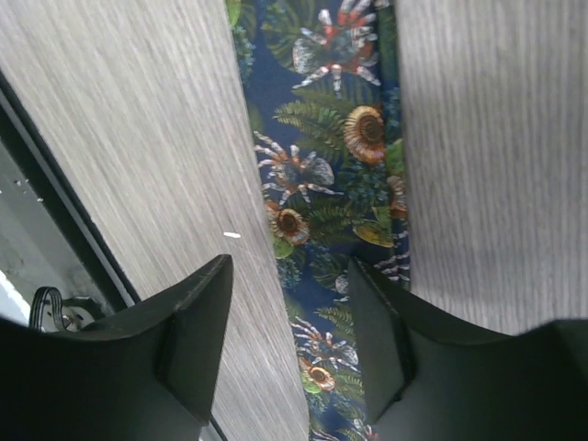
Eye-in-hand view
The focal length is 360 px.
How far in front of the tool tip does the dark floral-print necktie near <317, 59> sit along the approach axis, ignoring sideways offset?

2.3 centimeters along the approach axis.

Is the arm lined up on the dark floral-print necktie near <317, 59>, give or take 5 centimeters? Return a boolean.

False

